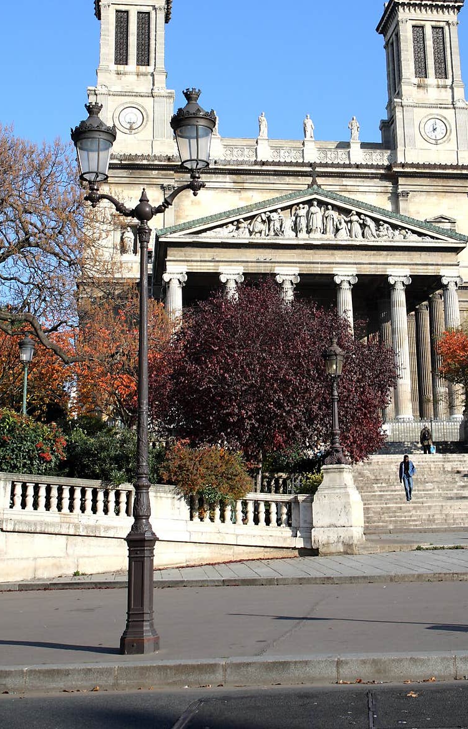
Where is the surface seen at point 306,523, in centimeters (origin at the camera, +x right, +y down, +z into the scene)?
(172, 379, 1997)

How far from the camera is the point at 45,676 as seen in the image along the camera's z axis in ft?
26.6

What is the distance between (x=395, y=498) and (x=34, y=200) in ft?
52.2

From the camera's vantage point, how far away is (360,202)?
158ft

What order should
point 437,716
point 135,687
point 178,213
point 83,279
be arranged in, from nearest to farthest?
point 437,716 → point 135,687 → point 83,279 → point 178,213

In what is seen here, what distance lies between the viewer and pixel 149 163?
197 feet

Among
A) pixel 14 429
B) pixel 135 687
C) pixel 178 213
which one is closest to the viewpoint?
pixel 135 687

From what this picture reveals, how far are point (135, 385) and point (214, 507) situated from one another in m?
11.7

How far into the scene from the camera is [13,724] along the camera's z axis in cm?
667

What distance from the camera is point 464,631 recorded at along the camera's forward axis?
30.7ft

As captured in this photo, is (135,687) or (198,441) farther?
(198,441)

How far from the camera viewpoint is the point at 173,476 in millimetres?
19672

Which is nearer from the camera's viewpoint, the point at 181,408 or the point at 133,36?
the point at 181,408

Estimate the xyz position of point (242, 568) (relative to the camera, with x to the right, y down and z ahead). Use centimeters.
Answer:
(18, 430, 1761)

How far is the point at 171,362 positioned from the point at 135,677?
18.5m

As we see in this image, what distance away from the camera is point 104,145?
1076 cm

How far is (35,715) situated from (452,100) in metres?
65.7

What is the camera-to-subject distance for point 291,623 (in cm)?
1044

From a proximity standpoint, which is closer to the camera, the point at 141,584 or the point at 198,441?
the point at 141,584

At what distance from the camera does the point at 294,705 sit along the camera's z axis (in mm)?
7015

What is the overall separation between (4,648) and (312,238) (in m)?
39.1

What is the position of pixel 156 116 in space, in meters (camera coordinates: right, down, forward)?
(-5.86, -18.83, 62.72)

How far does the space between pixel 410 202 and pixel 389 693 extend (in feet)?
191
